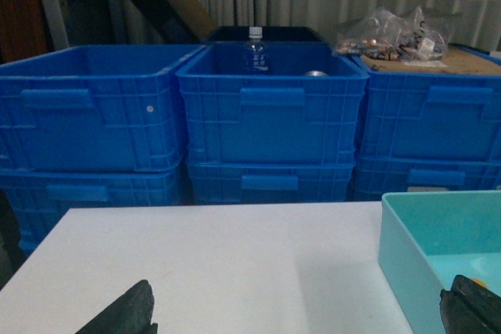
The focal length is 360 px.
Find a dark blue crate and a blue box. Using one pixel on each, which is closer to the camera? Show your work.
Dark blue crate: pixel (219, 184), depth: about 67.4 cm
Blue box: pixel (283, 116), depth: about 60.6 cm
Comparison: 60.6 < 67.4
Closer: blue box
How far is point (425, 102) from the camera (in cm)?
62.9
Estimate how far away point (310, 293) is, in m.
0.446
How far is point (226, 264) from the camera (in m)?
0.494
